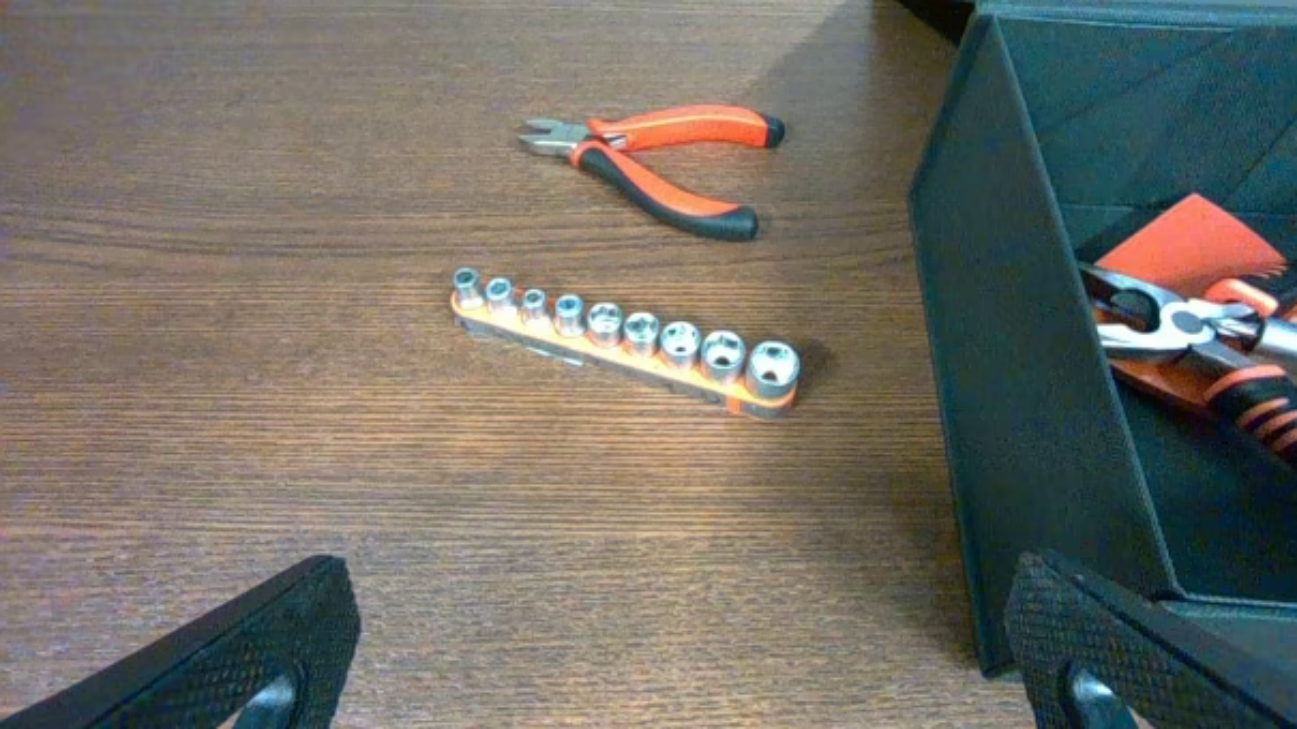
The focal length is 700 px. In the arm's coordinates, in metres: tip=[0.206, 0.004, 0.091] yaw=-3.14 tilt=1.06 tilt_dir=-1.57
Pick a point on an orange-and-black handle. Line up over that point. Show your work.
Orange-and-black handle: pixel (1255, 397)
Where the gripper would land: (679, 699)
Offset right in the image ≈ 0.166 m
Offset up in the image ≈ 0.077 m
Image right, in the arm's axes = (cos(yaw), sin(yaw)) = (cos(-3.14), sin(-3.14)) = (-1.000, -0.002)
Image up, in the arm's axes = (-sin(yaw), cos(yaw)) = (0.002, -1.000)
Move = offset right · image right + offset up · image up = 0.166 · (-1.000, -0.002) + 0.077 · (0.002, -1.000) = (-0.166, -0.077) m
Target = tip + move = (0.206, 0.004) + (-0.166, -0.077) = (0.040, -0.073) m
Distance to move = √((-0.166)² + (-0.077)²) = 0.183 m
Lined up before moving (within 0.02 m)? 0.183 ≥ 0.02, so no
